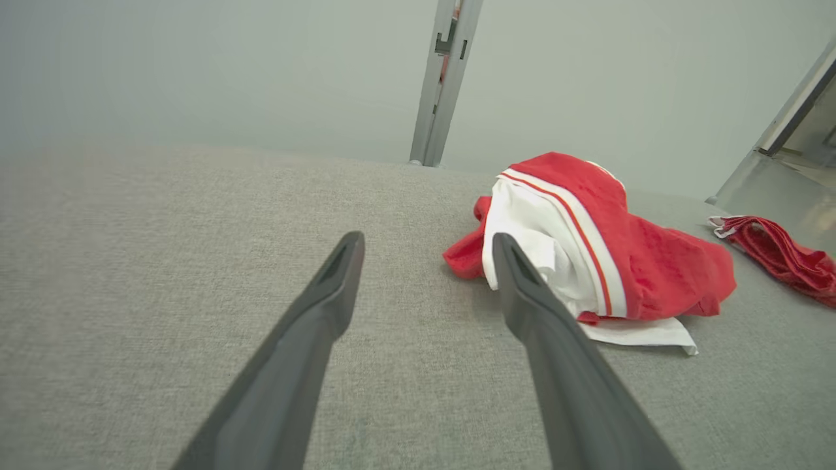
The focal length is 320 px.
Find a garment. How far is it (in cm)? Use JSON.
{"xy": [587, 254], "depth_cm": 21.8}
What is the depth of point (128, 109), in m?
0.56
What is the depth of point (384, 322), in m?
0.21
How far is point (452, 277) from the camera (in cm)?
25.2
